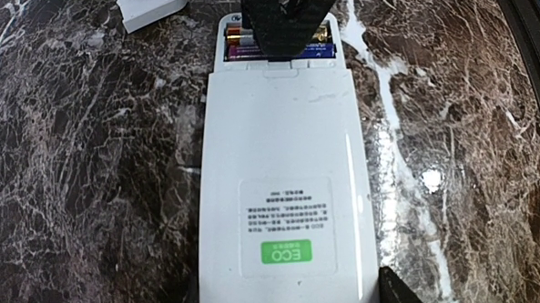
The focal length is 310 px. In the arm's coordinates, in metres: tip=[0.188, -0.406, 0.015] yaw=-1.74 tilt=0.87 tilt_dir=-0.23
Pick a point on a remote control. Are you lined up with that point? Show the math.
Remote control: at (282, 201)
Spot straight below the gripper: (291, 285)
Gap right in the picture: about -0.003 m
Gap up in the picture: about 0.027 m
Picture right, in the arm's axes = (cos(yaw), sin(yaw)) = (cos(-1.74), sin(-1.74)) = (-0.168, -0.986)
Picture up, in the arm's axes = (-sin(yaw), cos(yaw)) = (0.986, -0.168)
Move = gap right * picture right + gap up * picture up = -0.003 * (-0.168, -0.986) + 0.027 * (0.986, -0.168) = (0.027, -0.002) m
New position = tip + move = (0.188, -0.406) + (0.027, -0.002) = (0.215, -0.408) m
Distance to move = sqrt(0.027^2 + (-0.002)^2) = 0.027 m
Lined up (within 0.02 m)? 0.027 >= 0.02, so no
